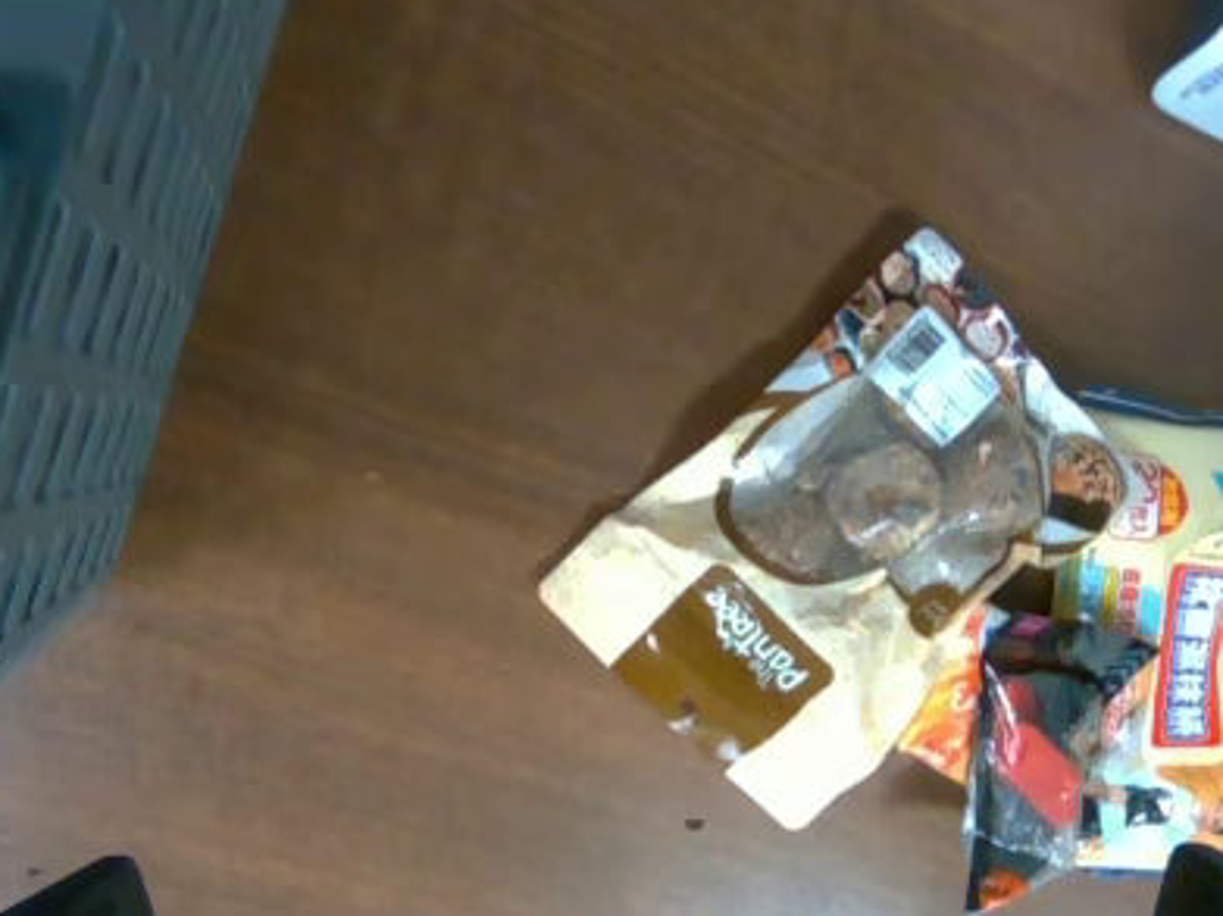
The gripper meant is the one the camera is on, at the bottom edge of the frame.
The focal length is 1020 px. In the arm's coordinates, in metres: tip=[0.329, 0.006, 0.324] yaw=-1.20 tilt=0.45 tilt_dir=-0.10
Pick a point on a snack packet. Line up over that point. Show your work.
Snack packet: pixel (767, 592)
Where the gripper would land: (489, 579)
Error right in the image: about 0.110 m
Error up in the image: about -0.003 m
Image right, in the arm's axes = (cos(yaw), sin(yaw)) = (cos(-1.20), sin(-1.20)) = (0.362, -0.932)
Image up, in the arm's axes = (-sin(yaw), cos(yaw)) = (0.932, 0.362)
Move = error right * image right + error up * image up = 0.110 * (0.362, -0.932) + (-0.003) * (0.932, 0.362) = (0.037, -0.104) m
Goal = tip + move = (0.329, 0.006) + (0.037, -0.104) = (0.366, -0.098) m
Distance to move = sqrt(0.037^2 + (-0.104)^2) = 0.110 m
Lined up before moving (within 0.02 m)? 0.110 >= 0.02, so no
